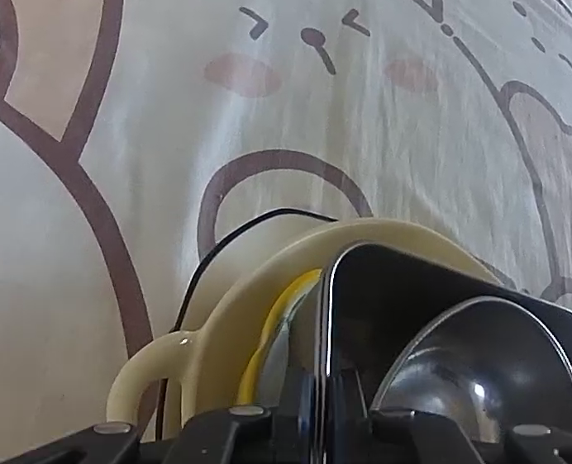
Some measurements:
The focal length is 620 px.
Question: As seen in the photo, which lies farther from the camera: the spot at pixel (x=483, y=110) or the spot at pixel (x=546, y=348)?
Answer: the spot at pixel (x=483, y=110)

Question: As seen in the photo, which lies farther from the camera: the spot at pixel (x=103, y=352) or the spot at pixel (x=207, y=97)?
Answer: the spot at pixel (x=207, y=97)

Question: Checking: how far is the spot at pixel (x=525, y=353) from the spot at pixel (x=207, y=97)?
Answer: 20.8 centimetres

